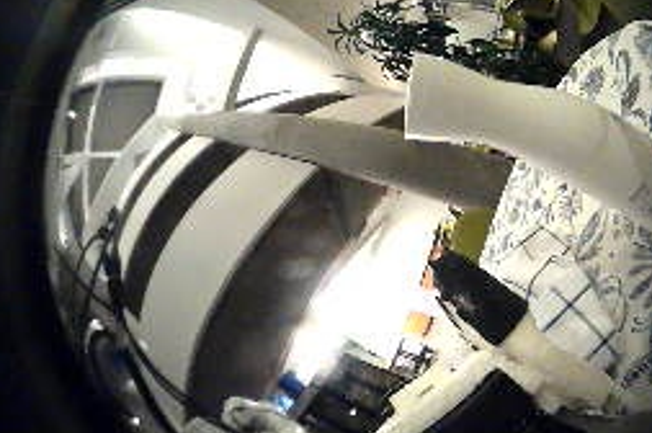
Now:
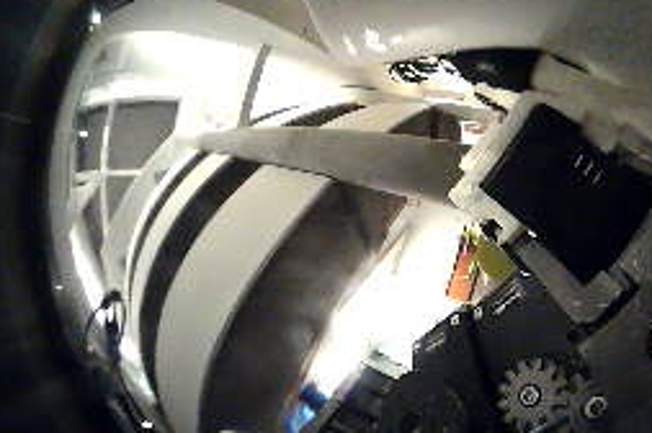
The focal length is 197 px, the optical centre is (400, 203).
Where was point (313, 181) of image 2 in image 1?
[297, 168]
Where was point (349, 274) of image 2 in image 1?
[331, 258]
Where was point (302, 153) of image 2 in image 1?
[287, 140]
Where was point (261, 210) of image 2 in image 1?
[246, 193]
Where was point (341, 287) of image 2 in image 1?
[323, 270]
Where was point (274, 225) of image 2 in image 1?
[260, 209]
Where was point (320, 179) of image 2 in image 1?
[305, 166]
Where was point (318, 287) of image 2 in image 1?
[299, 272]
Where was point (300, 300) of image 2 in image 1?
[282, 284]
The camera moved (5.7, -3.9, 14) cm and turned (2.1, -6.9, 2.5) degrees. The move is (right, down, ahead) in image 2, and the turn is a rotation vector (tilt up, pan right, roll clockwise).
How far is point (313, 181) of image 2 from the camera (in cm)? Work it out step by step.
In image 1: (297, 168)
Lens distortion: too large to triangulate
Depth by eye: about 217.8 cm
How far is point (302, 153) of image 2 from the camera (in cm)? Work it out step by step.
In image 1: (287, 140)
Lens distortion: too large to triangulate
Depth by eye: about 221.9 cm
